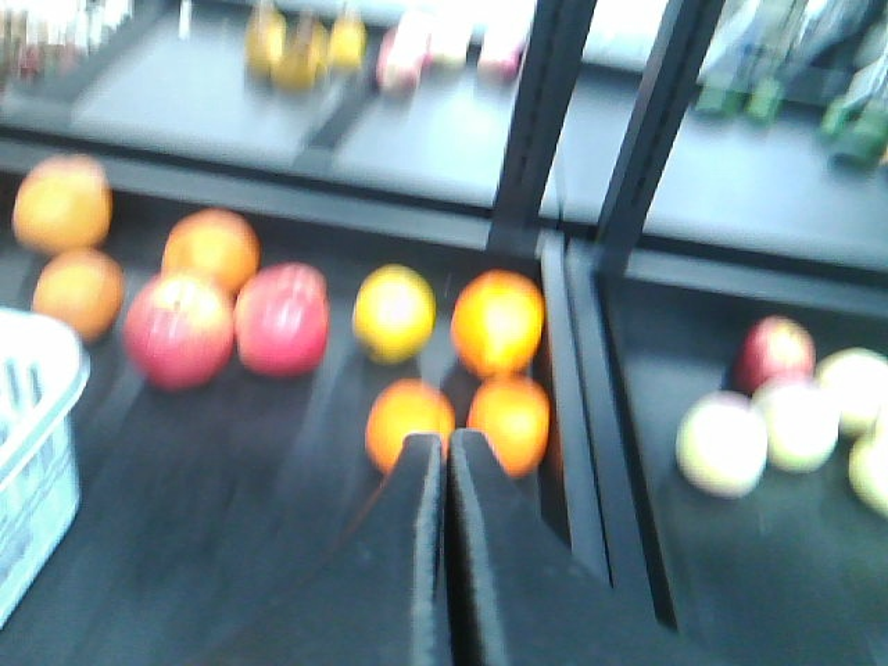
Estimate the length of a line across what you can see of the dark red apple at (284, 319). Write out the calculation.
True size ≈ 8.4 cm
Edge pixels: (235, 319), (328, 319)
Size in pixels = 328 − 235 = 93 px
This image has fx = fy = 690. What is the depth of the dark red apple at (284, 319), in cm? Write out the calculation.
Depth = focal length × true size ÷ size in pixels = 690 × 8.4 ÷ 93 = 62.3 cm
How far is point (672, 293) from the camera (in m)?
0.81
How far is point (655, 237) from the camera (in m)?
0.89
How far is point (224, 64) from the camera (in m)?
1.29
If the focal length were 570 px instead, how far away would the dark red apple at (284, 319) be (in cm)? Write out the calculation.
Depth = focal length × true size ÷ size in pixels = 570 × 8.4 ÷ 93 = 51.5 cm
